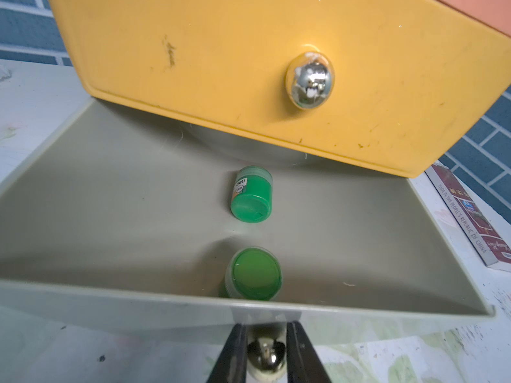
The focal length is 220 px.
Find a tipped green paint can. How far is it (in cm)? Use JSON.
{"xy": [252, 196], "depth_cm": 15.6}
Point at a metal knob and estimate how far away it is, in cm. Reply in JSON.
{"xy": [266, 359], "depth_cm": 8.6}
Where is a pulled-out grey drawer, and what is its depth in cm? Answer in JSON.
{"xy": [98, 202], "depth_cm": 11.8}
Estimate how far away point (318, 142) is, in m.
0.126
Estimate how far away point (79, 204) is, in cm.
11.0
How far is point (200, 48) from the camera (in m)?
0.096
